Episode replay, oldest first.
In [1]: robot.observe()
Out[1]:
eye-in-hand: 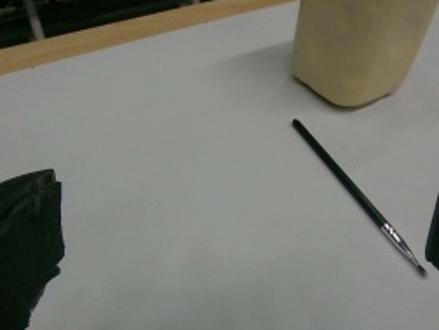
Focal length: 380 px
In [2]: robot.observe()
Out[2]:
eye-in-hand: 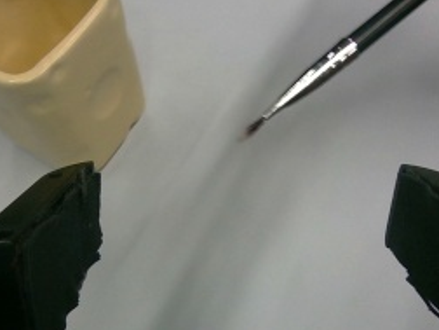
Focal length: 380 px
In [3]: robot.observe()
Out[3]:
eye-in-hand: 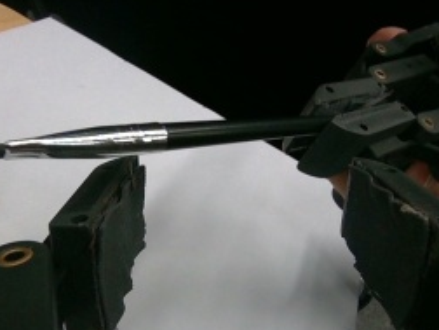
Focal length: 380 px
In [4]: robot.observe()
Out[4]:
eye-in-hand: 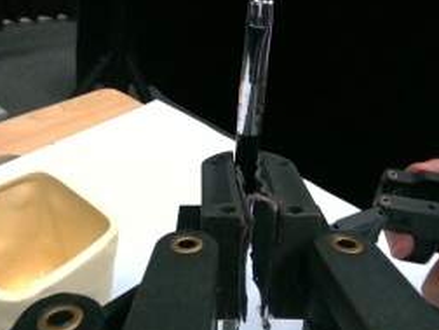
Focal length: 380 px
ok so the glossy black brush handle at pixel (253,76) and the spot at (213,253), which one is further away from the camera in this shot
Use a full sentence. Looking at the glossy black brush handle at pixel (253,76) and the spot at (213,253), the one further back is the glossy black brush handle at pixel (253,76).
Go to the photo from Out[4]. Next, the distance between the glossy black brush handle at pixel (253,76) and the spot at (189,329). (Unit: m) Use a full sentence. The vector from the glossy black brush handle at pixel (253,76) to the spot at (189,329) has a length of 0.062 meters.
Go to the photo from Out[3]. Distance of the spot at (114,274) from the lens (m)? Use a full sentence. The distance from the camera to the spot at (114,274) is 0.080 meters.
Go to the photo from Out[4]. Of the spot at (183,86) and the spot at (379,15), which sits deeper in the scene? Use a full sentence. Between the spot at (183,86) and the spot at (379,15), the one lying at greater depth is the spot at (183,86).
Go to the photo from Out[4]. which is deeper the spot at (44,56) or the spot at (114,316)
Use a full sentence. Of the spot at (44,56) and the spot at (114,316), the one sitting further away is the spot at (44,56).
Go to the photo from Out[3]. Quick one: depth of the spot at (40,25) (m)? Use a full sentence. The spot at (40,25) has a depth from the camera of 0.500 meters.
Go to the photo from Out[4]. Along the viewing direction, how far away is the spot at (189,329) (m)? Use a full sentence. The estimated depth of the spot at (189,329) from the camera is 0.052 meters.
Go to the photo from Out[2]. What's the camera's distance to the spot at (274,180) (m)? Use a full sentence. The photo places the spot at (274,180) at a depth of 0.268 meters.
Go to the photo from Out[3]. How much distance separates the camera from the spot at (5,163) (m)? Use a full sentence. The spot at (5,163) sits 0.320 meters from the camera.
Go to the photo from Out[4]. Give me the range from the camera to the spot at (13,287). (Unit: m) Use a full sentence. By my estimate, the spot at (13,287) is 0.274 meters from the camera.
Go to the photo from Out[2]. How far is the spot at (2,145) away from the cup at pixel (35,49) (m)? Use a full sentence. The distance from the spot at (2,145) to the cup at pixel (35,49) is 0.076 meters.
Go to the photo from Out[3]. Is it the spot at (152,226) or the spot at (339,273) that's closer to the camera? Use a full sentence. Of the spot at (152,226) and the spot at (339,273), the shallower in depth is the spot at (152,226).
